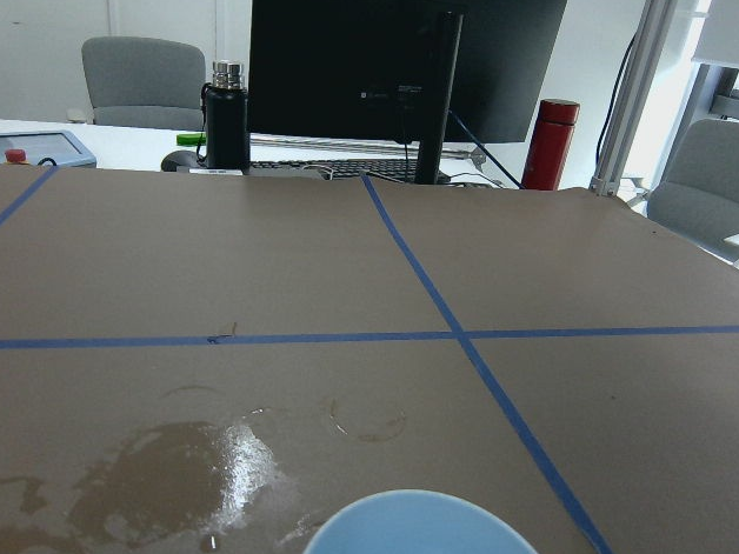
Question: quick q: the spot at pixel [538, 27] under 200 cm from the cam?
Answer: yes

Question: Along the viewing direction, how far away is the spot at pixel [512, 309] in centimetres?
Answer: 48.1 cm

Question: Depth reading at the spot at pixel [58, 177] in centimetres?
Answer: 64.9 cm

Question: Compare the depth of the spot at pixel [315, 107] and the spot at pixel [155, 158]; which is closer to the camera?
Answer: the spot at pixel [315, 107]

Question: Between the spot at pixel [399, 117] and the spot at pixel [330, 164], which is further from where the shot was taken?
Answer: the spot at pixel [330, 164]

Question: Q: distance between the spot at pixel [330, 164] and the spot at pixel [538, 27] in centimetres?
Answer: 47.3 cm

